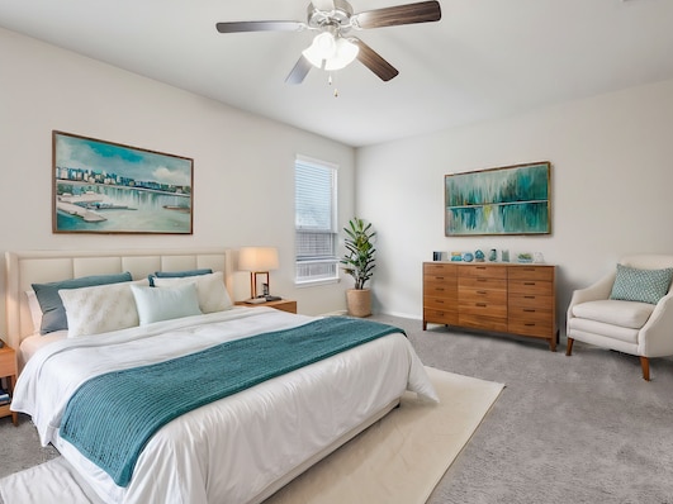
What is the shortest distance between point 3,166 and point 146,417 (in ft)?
8.37

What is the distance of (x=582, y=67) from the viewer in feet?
10.8

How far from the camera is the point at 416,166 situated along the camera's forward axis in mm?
5485

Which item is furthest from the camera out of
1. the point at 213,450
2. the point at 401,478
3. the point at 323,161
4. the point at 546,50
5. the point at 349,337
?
the point at 323,161

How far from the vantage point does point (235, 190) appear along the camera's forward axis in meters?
4.34

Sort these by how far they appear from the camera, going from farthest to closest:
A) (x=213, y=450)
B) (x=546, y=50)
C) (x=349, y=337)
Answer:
(x=546, y=50) > (x=349, y=337) > (x=213, y=450)

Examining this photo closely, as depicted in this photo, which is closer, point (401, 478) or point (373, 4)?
point (401, 478)

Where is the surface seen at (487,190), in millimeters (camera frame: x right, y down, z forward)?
(1989, -812, 4775)

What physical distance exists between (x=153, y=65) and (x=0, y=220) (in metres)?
1.76

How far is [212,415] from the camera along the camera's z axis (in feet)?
4.74

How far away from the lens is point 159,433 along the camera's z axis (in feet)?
4.38

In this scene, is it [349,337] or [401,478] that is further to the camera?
[349,337]

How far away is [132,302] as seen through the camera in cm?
282

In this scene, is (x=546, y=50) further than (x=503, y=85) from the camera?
No

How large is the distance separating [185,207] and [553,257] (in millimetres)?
4252

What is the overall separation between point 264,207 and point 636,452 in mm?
4070

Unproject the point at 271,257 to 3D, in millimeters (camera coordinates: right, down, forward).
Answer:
(-732, 63, 4166)

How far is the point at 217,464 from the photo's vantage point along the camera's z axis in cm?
138

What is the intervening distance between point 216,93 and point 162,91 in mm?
512

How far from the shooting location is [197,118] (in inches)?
155

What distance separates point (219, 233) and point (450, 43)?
9.75 feet

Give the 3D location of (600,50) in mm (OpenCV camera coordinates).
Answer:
(2199, -1687, 2993)

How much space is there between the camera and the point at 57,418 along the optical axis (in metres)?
1.78
